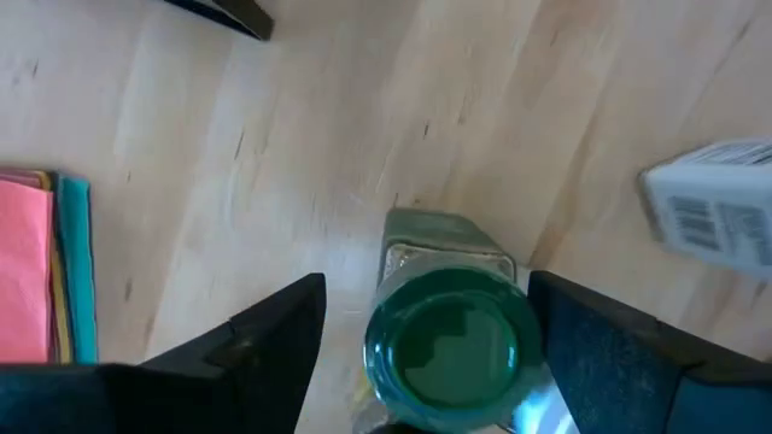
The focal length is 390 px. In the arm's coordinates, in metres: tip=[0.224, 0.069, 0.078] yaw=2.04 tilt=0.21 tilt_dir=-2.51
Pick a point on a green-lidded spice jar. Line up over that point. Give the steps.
Green-lidded spice jar: pixel (451, 338)
Where the gripper would land: (424, 289)
Error right in the image ≈ 0.006 m
Error up in the image ≈ -0.006 m
Image right, in the arm's axes = (cos(yaw), sin(yaw)) = (cos(2.04), sin(2.04)) = (-0.452, 0.892)
Image up, in the arm's axes = (-sin(yaw), cos(yaw)) = (-0.892, -0.452)
Move = error right × image right + error up × image up = 0.006 × (-0.452, 0.892) + (-0.006) × (-0.892, -0.452) = (0.003, 0.008) m
Goal = tip + move = (0.224, 0.069) + (0.003, 0.008) = (0.227, 0.077) m
Length of the move = √(0.003² + 0.008²) = 0.009 m
Lined up already (within 0.02 m)? 0.009 < 0.02, so yes
